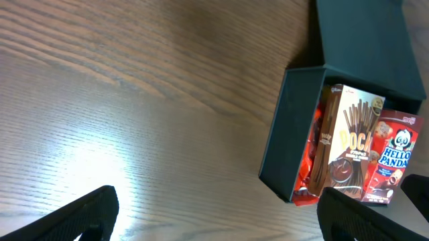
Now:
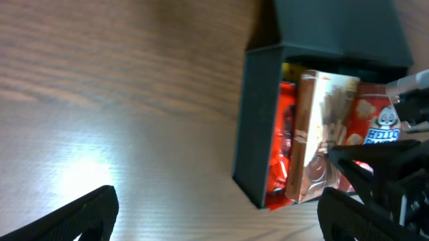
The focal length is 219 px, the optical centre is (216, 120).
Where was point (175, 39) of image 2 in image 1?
[232, 51]
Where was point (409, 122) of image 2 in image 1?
moved
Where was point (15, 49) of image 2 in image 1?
[112, 42]
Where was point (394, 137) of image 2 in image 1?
[406, 158]
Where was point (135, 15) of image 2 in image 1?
[205, 27]
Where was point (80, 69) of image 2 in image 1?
[155, 64]
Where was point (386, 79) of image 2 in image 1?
[402, 109]
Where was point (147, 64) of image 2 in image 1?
[207, 68]
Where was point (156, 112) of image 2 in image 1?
[207, 108]
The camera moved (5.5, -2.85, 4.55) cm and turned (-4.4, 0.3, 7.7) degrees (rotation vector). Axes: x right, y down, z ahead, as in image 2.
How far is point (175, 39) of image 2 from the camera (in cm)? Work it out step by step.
In image 1: (232, 51)
Lens distortion: small
Without the rotation = (232, 51) rotated by (4.4, -0.3, -7.7) degrees = (220, 31)
Disparity in x = 220 - 175 = 45 px
Pixels from centre = 220 - 216 = 4 px
Depth = (focal length * move right - pixels from centre * move ahead) / disparity = (219 * 5.5 - 4 * 4.55) / 45 = (1204.5 - 18.2) / 45 = 1186.3 / 45 = 26.4 cm
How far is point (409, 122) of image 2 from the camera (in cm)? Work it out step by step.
In image 1: it moved, so can't triangulate
Estimated depth ≈ 15.8 cm
